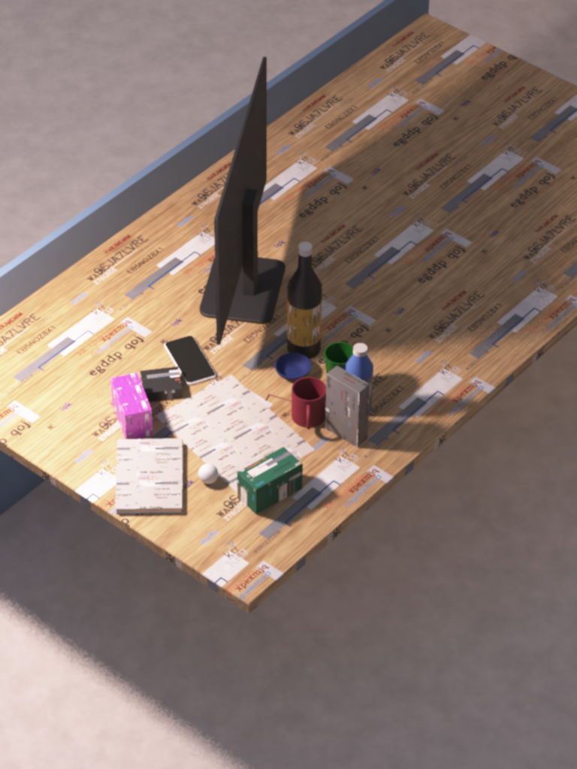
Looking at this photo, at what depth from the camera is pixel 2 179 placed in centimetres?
675.1

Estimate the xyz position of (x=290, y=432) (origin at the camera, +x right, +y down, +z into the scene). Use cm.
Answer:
(0.4, 10.3, 517.1)

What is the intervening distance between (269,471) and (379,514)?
897 millimetres

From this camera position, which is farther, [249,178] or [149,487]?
[249,178]

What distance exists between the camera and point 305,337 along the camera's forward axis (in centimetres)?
529.1

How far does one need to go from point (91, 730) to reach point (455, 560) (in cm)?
98.8

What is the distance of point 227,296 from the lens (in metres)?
5.249

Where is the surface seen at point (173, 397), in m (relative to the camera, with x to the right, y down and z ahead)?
(-0.253, 0.029, 5.237)

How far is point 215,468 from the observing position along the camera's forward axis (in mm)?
5039

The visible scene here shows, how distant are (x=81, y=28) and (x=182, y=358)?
2.242 meters

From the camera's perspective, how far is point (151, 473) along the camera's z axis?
505.6 centimetres

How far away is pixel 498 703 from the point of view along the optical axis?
5.410m

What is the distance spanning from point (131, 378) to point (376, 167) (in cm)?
100.5

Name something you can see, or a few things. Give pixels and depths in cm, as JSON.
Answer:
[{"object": "monitor", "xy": [238, 231], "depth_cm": 529.8}, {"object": "box", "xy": [131, 406], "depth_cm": 511.1}]

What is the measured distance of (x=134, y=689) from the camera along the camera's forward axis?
17.821 ft

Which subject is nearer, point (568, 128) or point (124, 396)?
point (124, 396)

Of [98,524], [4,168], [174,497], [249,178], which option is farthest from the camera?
[4,168]

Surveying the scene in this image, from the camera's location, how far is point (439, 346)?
5.370m
